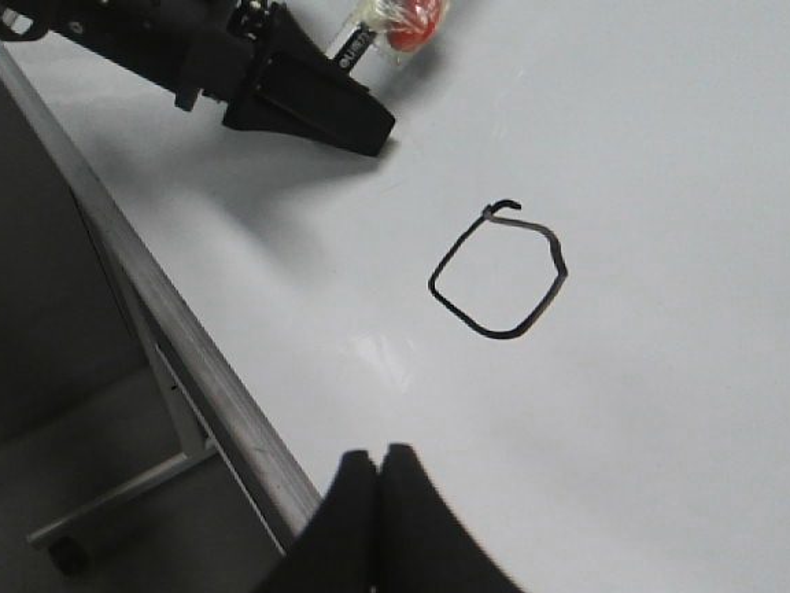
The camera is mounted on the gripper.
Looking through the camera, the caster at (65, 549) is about 119 centimetres away.
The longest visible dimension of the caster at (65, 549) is 7 centimetres.
